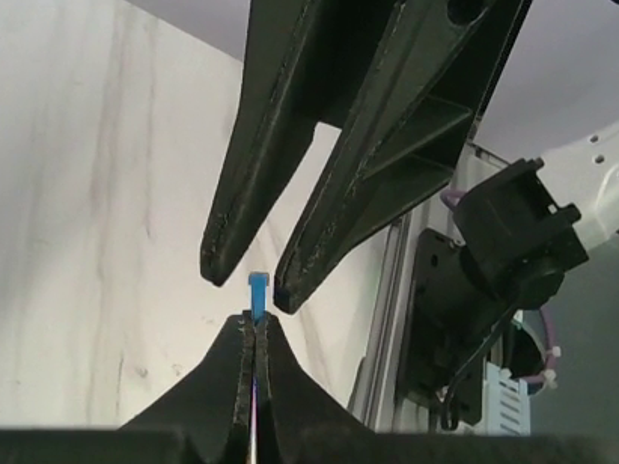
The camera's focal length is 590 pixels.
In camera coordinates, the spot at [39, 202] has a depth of 42 centimetres.
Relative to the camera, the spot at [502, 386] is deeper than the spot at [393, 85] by 35 centimetres.
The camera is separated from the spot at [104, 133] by 50 centimetres.
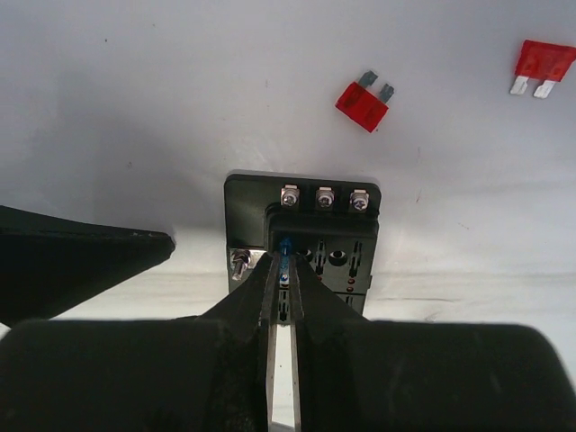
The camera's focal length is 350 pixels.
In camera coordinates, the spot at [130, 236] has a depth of 16 centimetres.
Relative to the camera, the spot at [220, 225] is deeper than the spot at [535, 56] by 5 centimetres.
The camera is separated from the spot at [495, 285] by 18 centimetres.
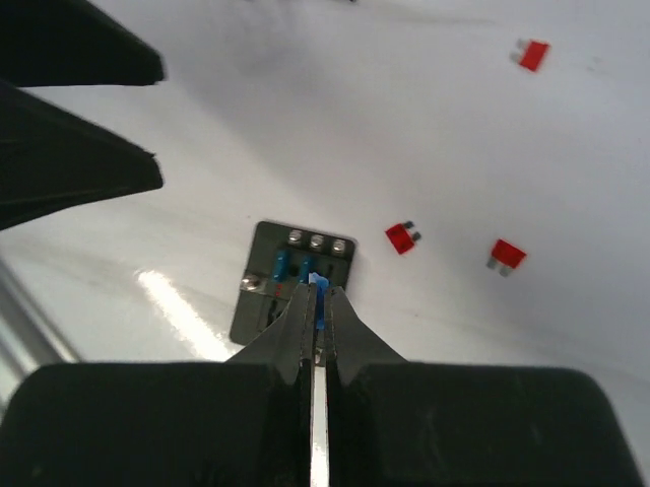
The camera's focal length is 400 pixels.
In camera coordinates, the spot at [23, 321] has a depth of 31 centimetres.
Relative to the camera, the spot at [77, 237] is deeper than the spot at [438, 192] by 4 centimetres.
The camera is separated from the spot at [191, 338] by 28 centimetres.
